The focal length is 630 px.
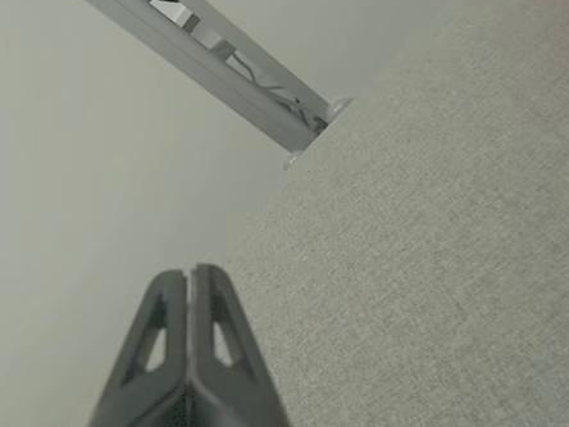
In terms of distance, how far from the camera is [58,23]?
2.086 feet

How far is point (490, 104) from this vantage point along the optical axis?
285 mm

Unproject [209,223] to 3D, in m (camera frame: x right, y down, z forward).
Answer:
(-0.090, 0.012, 0.739)

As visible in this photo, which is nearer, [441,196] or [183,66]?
[441,196]

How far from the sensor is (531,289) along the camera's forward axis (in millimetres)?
208

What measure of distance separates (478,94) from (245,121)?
1.411 ft

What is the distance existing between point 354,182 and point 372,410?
5.72 inches

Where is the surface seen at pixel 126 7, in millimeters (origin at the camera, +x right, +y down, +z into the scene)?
(-165, -216, 645)

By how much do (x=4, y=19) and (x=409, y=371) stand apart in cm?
57.9

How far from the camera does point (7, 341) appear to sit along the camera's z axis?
768mm

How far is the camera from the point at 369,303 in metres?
0.269

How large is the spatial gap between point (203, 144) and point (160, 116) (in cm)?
5.7

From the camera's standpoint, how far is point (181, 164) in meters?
0.709

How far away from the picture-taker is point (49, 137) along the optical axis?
67.7 centimetres

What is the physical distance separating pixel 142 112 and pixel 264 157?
0.146 metres

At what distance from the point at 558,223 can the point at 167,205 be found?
55.7 cm

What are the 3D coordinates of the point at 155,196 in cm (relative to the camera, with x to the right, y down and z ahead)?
(-15.0, -2.0, 71.9)

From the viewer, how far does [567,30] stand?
272 mm

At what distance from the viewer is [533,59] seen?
278 millimetres
